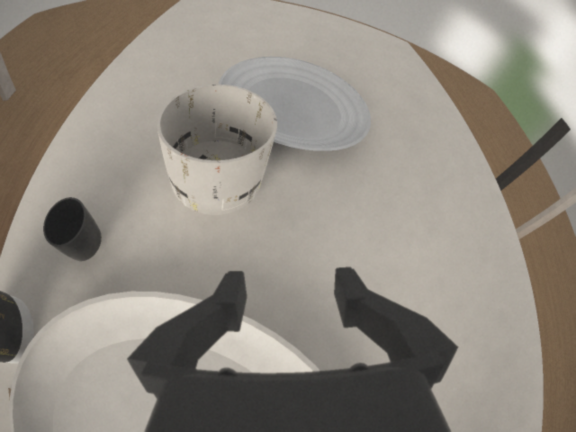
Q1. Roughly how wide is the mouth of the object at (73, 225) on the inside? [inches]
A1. ~1.4 in.

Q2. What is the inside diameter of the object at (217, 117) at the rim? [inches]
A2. ~3.1 in.

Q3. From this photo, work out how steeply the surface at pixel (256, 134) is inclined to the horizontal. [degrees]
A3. ~89°.

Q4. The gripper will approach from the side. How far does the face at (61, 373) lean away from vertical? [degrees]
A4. ~70°.

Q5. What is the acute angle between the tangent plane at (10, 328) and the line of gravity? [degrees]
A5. ~0°.

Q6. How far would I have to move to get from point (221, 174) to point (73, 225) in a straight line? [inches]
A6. ~5.2 in.

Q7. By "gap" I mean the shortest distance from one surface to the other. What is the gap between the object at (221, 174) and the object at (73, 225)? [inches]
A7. ~2.6 in.

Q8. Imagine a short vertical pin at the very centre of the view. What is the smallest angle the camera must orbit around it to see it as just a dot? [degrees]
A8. ~32°.

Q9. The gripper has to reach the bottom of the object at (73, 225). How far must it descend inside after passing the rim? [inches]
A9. ~1.0 in.

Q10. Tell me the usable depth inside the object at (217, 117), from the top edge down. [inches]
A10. ~2.4 in.

